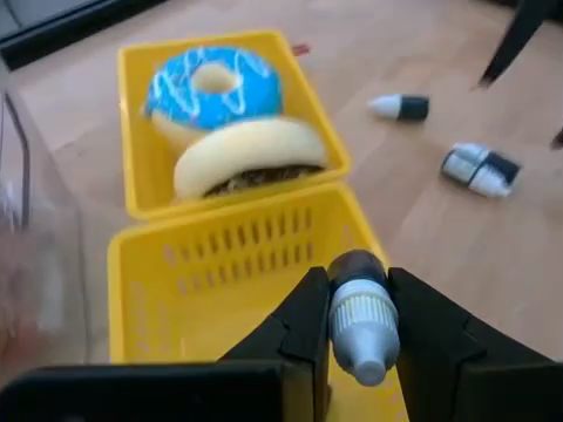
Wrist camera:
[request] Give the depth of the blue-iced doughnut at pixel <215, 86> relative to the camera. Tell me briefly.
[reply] It's 23.8 cm away.
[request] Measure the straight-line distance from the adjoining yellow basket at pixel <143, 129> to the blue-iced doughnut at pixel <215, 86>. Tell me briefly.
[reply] ~5.0 cm
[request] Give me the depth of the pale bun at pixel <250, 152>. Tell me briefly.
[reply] It's roughly 17.6 cm from the lens.
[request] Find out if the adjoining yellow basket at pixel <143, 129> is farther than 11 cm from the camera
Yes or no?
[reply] yes
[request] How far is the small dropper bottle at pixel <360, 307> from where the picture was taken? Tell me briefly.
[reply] The depth is 8.0 cm.
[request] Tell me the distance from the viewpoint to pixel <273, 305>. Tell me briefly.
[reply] Approximately 21.0 cm.
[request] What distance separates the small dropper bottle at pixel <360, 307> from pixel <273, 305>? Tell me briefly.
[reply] My estimate is 13.5 cm.
